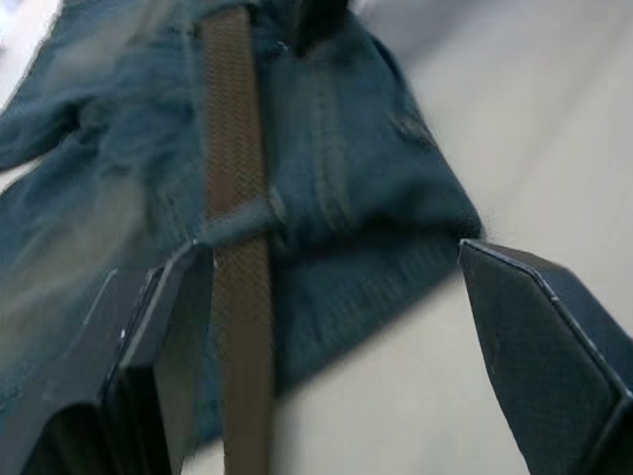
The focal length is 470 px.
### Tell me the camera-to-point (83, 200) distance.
28.7 centimeters

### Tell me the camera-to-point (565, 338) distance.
6.5 centimeters

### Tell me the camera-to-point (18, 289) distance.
27.4 centimeters

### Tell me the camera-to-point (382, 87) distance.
20.7 centimeters

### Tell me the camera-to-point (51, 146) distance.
35.5 centimeters

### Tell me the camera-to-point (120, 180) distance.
26.8 centimeters

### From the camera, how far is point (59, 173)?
31.6 centimeters

